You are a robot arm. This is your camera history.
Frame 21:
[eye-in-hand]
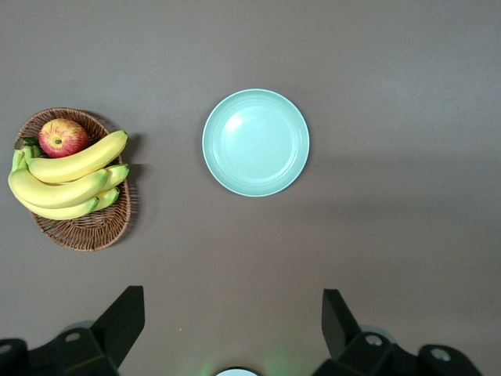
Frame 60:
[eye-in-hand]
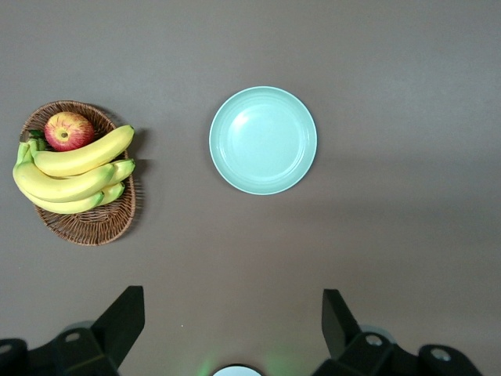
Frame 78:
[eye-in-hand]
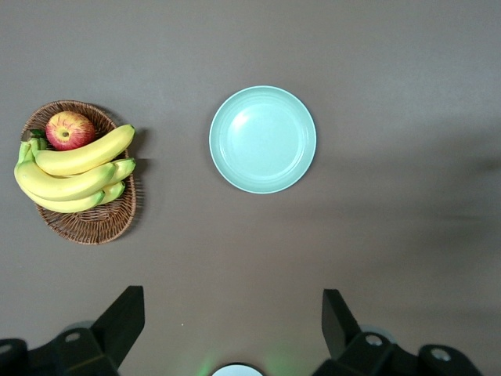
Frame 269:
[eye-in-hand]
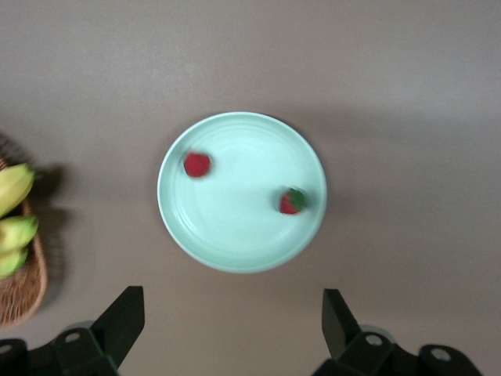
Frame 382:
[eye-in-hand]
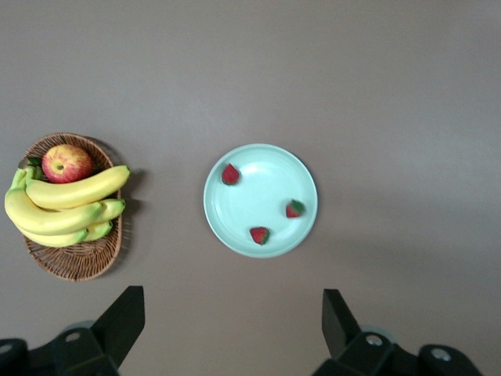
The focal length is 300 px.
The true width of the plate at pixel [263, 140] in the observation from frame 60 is 7.9 inches.
